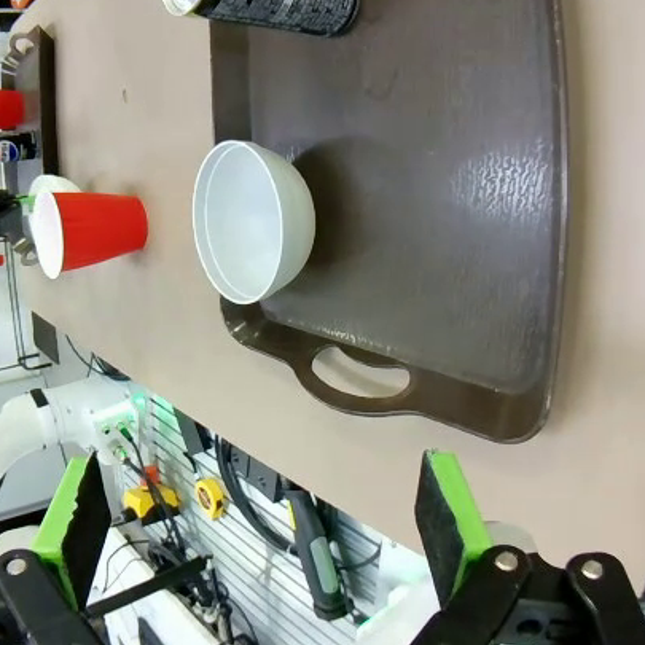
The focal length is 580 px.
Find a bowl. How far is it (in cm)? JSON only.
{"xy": [254, 215], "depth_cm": 43.9}
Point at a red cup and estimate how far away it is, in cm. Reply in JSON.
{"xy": [80, 230], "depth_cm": 57.2}
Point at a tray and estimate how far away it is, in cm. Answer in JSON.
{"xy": [421, 126], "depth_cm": 31.6}
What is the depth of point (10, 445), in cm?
98.1
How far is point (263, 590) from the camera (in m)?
0.860
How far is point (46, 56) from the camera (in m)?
0.786
